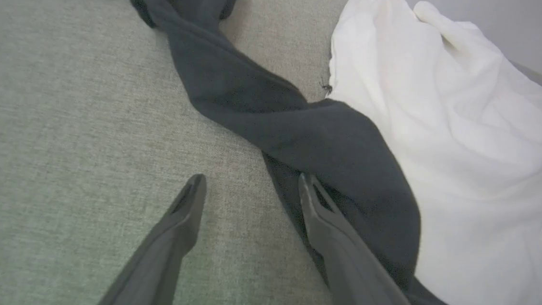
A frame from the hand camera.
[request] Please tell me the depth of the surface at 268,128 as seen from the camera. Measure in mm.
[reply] 114 millimetres
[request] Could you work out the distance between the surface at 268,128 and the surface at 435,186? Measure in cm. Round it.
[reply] 12 centimetres
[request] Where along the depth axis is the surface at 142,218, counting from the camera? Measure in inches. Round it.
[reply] 4 inches
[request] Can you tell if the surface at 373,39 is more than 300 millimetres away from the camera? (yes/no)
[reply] no
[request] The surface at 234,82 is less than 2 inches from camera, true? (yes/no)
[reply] no
